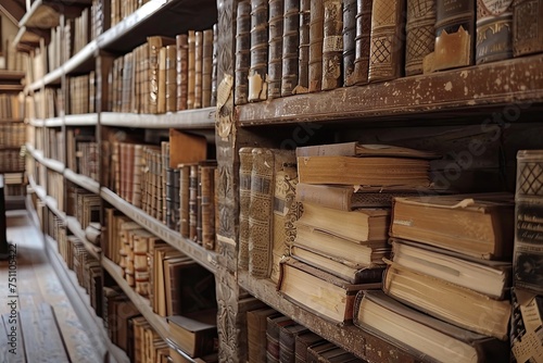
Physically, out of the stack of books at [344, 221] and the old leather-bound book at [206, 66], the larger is the stack of books.
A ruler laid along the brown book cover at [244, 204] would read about 28 cm.
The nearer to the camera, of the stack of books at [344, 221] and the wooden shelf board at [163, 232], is the stack of books.
